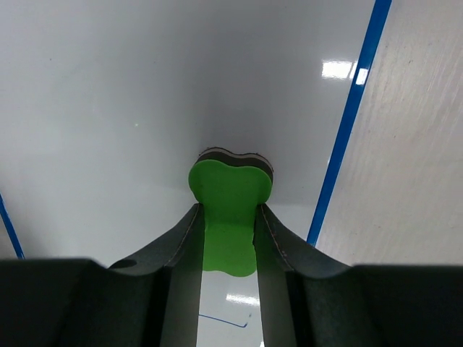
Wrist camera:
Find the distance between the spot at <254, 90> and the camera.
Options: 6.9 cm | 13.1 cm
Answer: 13.1 cm
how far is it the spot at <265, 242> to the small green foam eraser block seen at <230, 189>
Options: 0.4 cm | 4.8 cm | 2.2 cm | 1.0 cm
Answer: 4.8 cm
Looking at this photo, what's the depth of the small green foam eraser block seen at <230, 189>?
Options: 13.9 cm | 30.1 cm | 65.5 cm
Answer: 13.9 cm
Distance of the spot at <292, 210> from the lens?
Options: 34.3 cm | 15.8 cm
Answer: 15.8 cm
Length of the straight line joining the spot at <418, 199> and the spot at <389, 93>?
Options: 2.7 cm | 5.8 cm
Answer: 5.8 cm
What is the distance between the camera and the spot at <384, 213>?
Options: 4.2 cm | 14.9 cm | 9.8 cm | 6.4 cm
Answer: 14.9 cm
